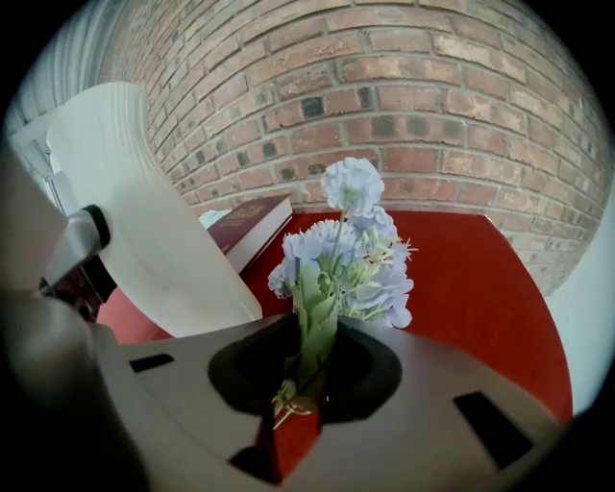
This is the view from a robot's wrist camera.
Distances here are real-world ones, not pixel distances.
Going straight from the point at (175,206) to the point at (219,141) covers three hundred seventy-four millimetres.
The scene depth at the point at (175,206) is eighty millimetres.
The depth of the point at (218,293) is one hundred four millimetres.
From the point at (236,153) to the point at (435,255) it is four hundred eighty-two millimetres.
